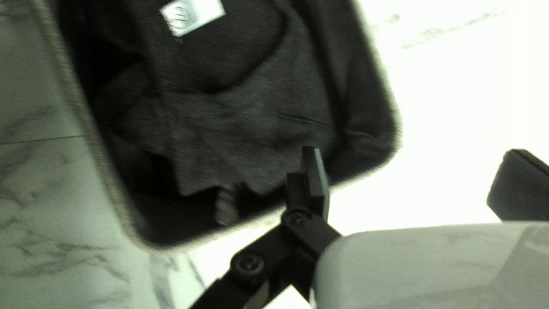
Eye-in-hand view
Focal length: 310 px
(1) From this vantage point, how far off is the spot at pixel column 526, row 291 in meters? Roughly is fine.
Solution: 0.06 m
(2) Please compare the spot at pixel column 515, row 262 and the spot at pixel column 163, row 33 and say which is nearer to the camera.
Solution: the spot at pixel column 515, row 262
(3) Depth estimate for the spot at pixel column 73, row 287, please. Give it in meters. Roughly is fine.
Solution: 0.31 m
